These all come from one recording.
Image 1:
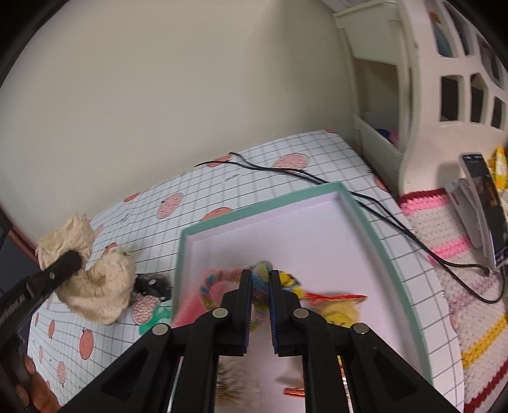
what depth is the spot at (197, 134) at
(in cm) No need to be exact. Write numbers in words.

forty-two centimetres

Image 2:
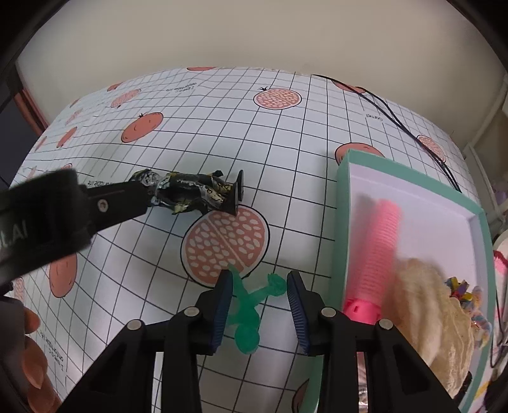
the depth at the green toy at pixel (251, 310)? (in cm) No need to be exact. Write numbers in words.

twelve centimetres

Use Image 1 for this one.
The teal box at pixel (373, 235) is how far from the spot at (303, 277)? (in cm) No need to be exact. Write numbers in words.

nine centimetres

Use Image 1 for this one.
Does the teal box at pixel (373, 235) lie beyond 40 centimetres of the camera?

nope

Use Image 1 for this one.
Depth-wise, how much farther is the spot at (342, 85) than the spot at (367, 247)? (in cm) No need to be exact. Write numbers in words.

sixteen centimetres

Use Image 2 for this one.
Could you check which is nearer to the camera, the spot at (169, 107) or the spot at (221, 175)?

the spot at (221, 175)

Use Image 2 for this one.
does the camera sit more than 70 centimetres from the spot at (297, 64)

nope

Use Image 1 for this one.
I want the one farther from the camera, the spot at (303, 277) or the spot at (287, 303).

the spot at (303, 277)

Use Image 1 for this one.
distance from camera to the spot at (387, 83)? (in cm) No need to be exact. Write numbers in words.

thirty-one centimetres

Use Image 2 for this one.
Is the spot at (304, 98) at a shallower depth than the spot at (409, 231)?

nope

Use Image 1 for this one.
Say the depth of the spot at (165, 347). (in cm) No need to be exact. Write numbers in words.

six centimetres

